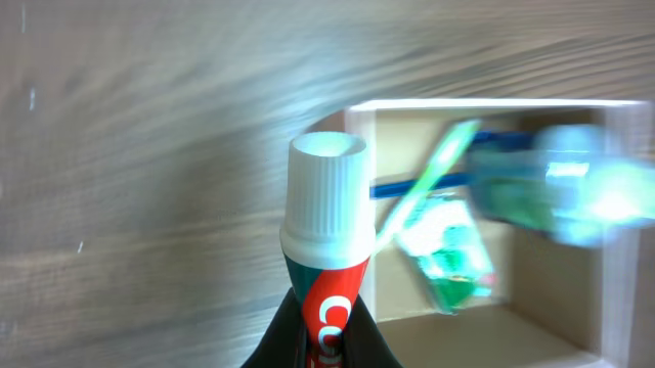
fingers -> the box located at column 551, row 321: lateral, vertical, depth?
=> 18.9 cm right / 15.4 cm down / 12.9 cm forward
